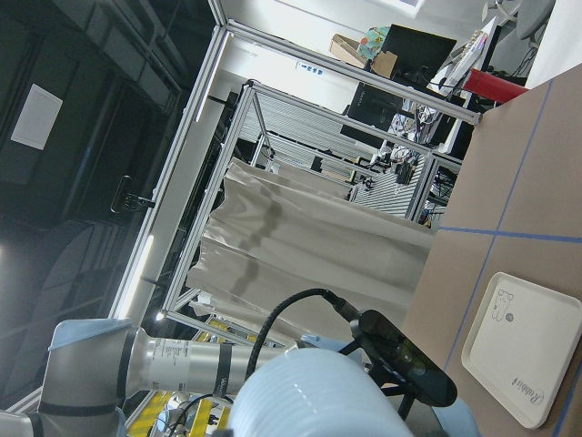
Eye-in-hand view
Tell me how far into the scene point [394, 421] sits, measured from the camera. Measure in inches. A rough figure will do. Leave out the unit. 8
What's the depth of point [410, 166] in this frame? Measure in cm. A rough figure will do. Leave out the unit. 219
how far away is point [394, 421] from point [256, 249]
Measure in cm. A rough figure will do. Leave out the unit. 179
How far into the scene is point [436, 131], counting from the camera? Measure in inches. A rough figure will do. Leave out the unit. 83
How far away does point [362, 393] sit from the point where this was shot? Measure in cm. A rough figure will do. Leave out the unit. 23
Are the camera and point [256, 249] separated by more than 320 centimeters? No
